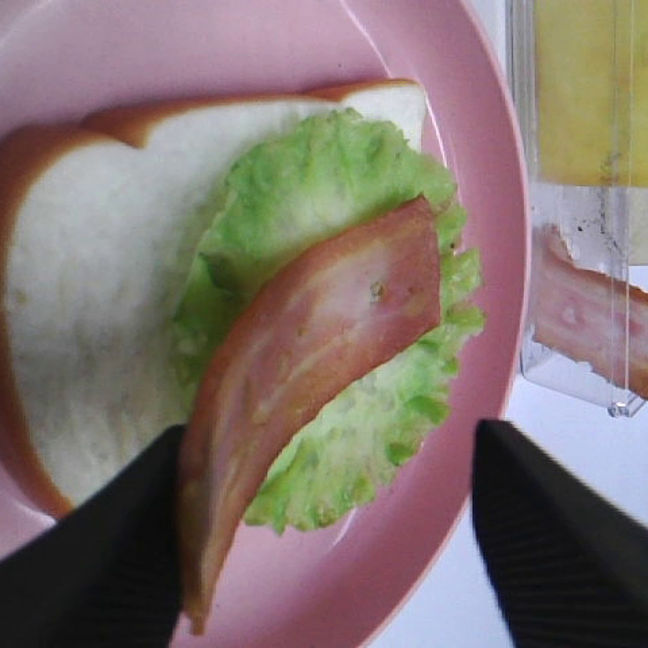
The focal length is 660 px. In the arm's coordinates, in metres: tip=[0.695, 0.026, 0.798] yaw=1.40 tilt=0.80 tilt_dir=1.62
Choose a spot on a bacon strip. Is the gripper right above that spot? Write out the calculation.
Bacon strip: at (347, 304)
Going straight down, the gripper lands at: (262, 436)
Offset right in the image ≈ 0.043 m
Offset up in the image ≈ 0.018 m
Image right, in the arm's axes = (cos(yaw), sin(yaw)) = (cos(1.40), sin(1.40)) = (0.170, 0.985)
Image up, in the arm's axes = (-sin(yaw), cos(yaw)) = (-0.985, 0.170)
Move = offset right · image right + offset up · image up = 0.043 · (0.170, 0.985) + 0.018 · (-0.985, 0.170) = (-0.010, 0.045) m
New position = tip + move = (0.695, 0.026) + (-0.010, 0.045) = (0.685, 0.071) m
Distance to move = √((-0.010)² + 0.045²) = 0.046 m
Lined up (within 0.02 m)? 0.046 ≥ 0.02, so no
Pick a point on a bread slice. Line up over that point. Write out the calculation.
Bread slice: at (77, 223)
Going straight down, the gripper lands at: (262, 436)
Offset right in the image ≈ -0.022 m
Offset up in the image ≈ 0.042 m
Image right, in the arm's axes = (cos(yaw), sin(yaw)) = (cos(1.40), sin(1.40)) = (0.170, 0.985)
Image up, in the arm's axes = (-sin(yaw), cos(yaw)) = (-0.985, 0.170)
Move = offset right · image right + offset up · image up = -0.022 · (0.170, 0.985) + 0.042 · (-0.985, 0.170) = (-0.045, -0.015) m
New position = tip + move = (0.695, 0.026) + (-0.045, -0.015) = (0.650, 0.011) m
Distance to move = √((-0.045)² + (-0.015)²) = 0.047 m
Lined up to begin with (within 0.02 m)? 0.047 ≥ 0.02, so no
